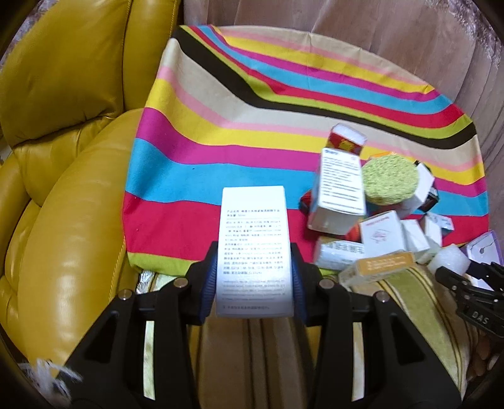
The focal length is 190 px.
I'd like the distance from the camera to the tilted white printed box. No need to be exact. 11 centimeters.
will need to grip the tilted white printed box, how wide is it
No need to be exact. I'd say 4 centimeters.
